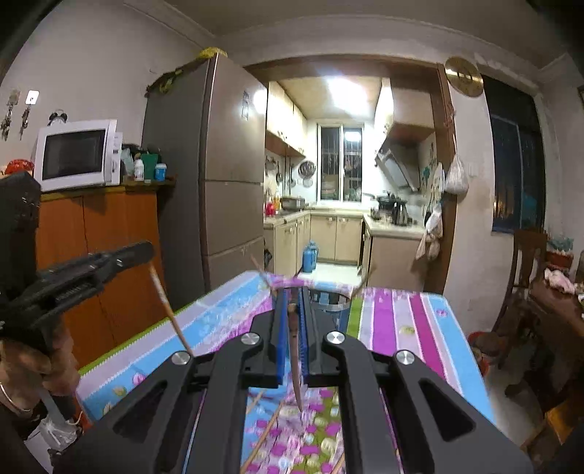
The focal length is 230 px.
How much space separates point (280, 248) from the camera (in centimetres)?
208.8

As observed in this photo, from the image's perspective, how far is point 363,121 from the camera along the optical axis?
10.427ft

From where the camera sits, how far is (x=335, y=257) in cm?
328.9

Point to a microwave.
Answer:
[77, 153]

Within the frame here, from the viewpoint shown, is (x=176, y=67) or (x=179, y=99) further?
(x=176, y=67)

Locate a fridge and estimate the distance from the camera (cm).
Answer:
[226,175], 105.5 cm

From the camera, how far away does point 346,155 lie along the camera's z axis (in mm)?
3453

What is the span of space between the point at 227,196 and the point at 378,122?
2360 millimetres

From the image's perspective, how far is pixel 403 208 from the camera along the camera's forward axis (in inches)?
76.15

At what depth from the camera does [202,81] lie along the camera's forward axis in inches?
33.08

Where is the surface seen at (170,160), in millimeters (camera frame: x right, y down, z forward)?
(-640, -422, 985)

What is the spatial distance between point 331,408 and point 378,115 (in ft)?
9.815

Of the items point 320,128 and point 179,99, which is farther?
point 320,128

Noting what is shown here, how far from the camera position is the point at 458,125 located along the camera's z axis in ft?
3.521

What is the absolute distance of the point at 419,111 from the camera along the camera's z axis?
1.362 metres

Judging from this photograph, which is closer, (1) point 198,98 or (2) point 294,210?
(1) point 198,98

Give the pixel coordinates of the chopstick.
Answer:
(170, 310)

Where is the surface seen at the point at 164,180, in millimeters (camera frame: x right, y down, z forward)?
(-614, -289, 911)

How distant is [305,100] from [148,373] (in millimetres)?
3166

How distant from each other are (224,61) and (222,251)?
3.305 ft
